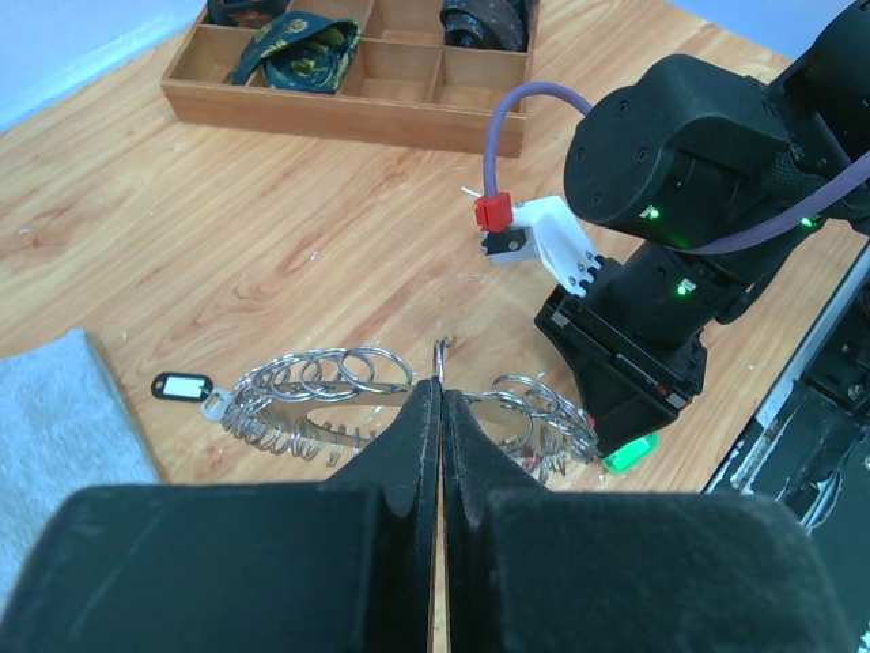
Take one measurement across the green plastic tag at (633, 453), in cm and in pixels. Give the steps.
Physical size ≈ 4.4 cm
Edges: (608, 469), (659, 438)
Size in pixels = √((659 - 608)² + (469 - 438)²) = 60 px
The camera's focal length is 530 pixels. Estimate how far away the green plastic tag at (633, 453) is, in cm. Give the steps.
Depth = focal length × physical size / size in pixels = 530 × 4.4 / 60 = 38.9 cm
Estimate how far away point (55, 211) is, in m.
0.48
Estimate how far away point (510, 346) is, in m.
0.42
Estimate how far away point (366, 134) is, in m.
0.51
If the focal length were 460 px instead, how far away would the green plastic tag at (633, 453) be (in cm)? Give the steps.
Depth = focal length × physical size / size in pixels = 460 × 4.4 / 60 = 33.7 cm
